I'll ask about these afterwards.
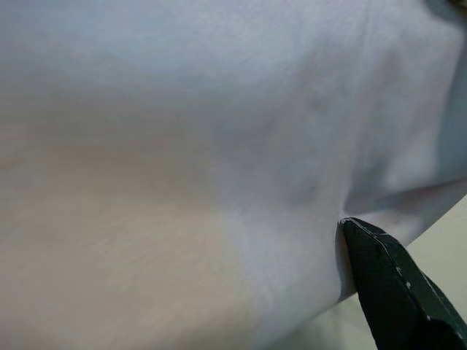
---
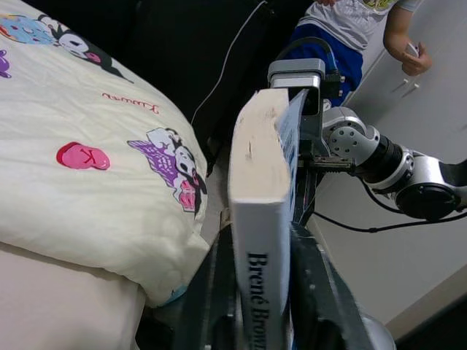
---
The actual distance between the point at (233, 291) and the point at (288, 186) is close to 2.8 cm.
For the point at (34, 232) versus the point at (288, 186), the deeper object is the point at (34, 232).
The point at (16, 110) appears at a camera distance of 44.1 cm.
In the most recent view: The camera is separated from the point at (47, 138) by 42.4 cm.
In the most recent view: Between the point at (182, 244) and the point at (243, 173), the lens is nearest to the point at (243, 173).
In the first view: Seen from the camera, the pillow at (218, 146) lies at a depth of 6.5 cm.
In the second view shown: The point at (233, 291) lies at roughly 6.9 cm from the camera.
